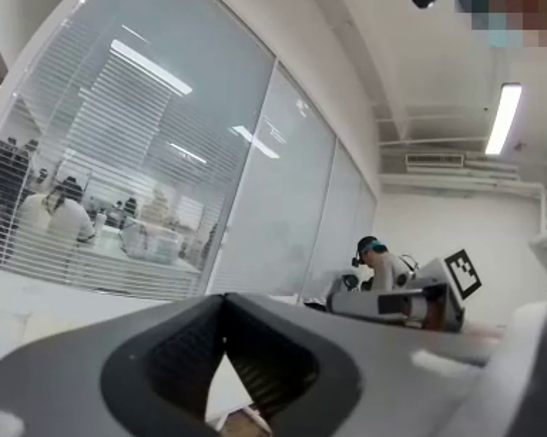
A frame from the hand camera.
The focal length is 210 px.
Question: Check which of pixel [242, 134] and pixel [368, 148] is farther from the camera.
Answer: pixel [368, 148]

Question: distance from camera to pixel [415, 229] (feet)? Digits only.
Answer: 10.5

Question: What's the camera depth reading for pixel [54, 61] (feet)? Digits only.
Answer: 1.2

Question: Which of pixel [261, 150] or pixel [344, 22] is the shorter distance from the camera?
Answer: pixel [261, 150]

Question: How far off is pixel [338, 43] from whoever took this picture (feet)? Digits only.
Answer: 6.3

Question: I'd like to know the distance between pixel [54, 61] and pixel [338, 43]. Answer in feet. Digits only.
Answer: 8.4

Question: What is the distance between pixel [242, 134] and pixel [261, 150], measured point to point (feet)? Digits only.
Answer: 0.5

